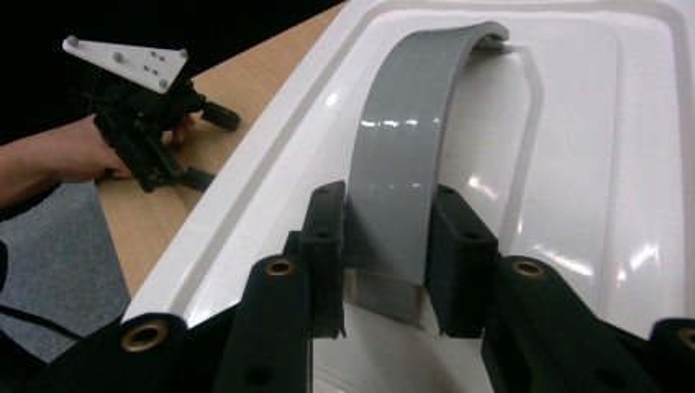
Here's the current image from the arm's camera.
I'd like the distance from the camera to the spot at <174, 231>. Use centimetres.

33.8

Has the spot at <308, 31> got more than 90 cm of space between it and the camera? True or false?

false

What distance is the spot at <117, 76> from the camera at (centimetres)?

31.4

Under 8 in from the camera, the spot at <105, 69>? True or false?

false

